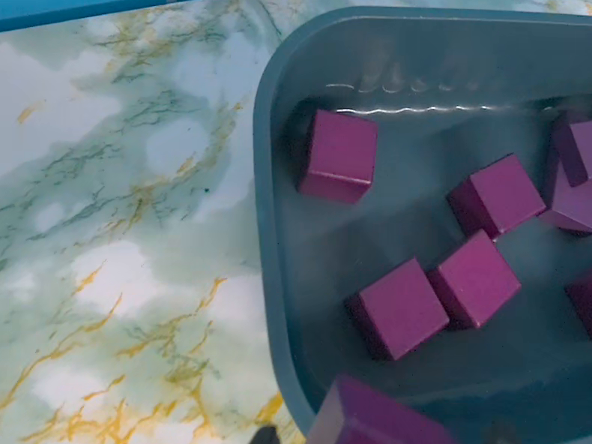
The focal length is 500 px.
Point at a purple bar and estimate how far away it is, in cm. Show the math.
Position in the image: (345, 134)
Opposite edges: (309, 150), (374, 164)
Size in pixels = √((374 − 309)² + (164 − 150)²) = 66 px
Real size ≈ 3.0 cm
Depth = focal length × real size / size in pixels = 500 × 3.0 / 66 = 22.7 cm
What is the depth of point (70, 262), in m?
0.201
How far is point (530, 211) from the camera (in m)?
0.238
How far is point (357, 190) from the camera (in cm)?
22.6
